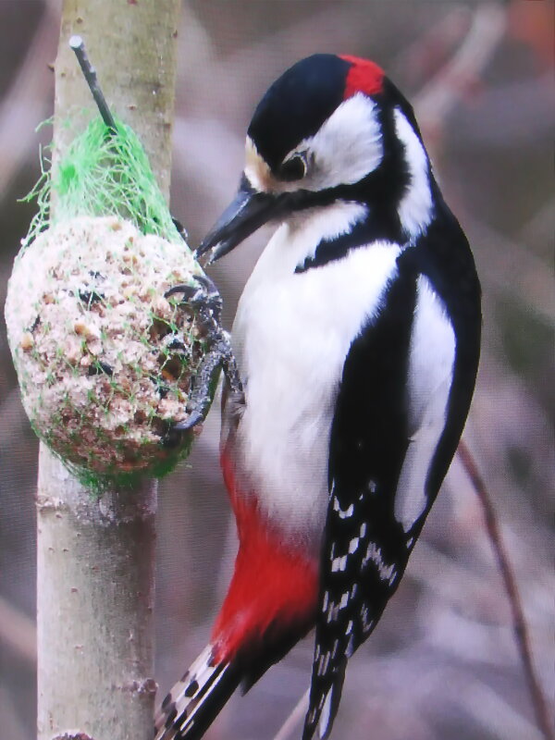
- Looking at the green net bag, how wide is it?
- 0.050m.
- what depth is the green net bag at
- 0.303m.
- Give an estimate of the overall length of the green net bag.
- 0.098m.
